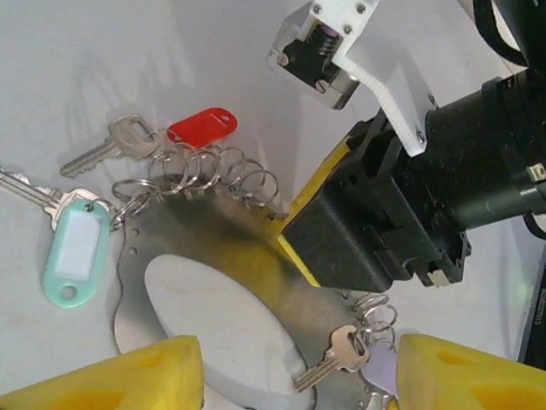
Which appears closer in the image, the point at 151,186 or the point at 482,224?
the point at 482,224

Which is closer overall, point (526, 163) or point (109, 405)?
point (109, 405)

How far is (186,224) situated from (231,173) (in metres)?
0.04

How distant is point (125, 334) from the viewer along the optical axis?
0.21 m

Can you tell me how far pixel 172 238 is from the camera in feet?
0.78

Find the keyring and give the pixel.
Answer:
[198, 229]

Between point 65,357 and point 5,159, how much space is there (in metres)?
0.09

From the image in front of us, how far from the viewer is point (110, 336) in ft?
0.68

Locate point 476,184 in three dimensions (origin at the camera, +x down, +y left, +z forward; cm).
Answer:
(-0.8, -8.0, 17.8)

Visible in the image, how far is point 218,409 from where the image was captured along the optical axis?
0.726 ft

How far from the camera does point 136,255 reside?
225 millimetres

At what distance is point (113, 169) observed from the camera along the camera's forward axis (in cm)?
23.4

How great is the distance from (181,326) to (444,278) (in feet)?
0.41

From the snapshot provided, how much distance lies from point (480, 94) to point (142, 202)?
0.17 m

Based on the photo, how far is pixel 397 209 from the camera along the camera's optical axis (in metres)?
0.18

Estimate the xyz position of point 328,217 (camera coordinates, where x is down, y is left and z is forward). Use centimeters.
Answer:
(0.5, -2.4, 19.9)

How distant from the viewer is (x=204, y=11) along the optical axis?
0.31 metres

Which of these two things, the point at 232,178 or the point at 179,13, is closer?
the point at 232,178
